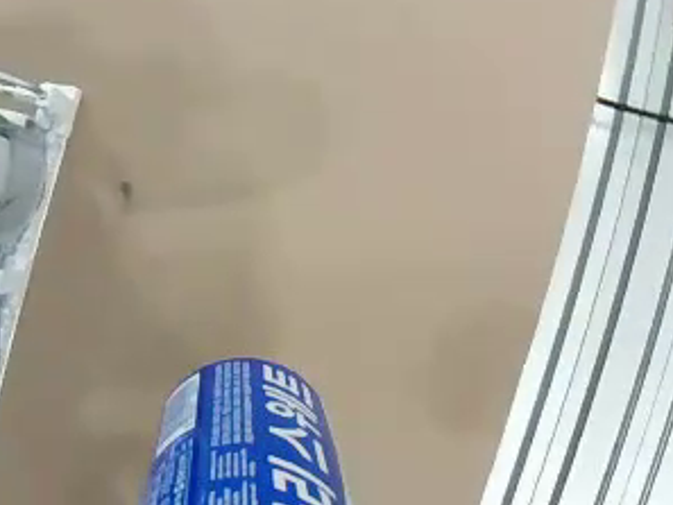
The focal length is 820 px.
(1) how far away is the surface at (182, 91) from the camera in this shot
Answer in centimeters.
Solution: 34.6
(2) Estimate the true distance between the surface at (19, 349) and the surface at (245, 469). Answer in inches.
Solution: 8.8
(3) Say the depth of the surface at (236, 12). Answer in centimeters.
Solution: 34.8
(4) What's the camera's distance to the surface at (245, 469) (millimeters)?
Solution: 150
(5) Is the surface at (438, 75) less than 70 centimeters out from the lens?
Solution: Yes
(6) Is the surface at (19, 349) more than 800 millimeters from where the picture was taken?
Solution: No
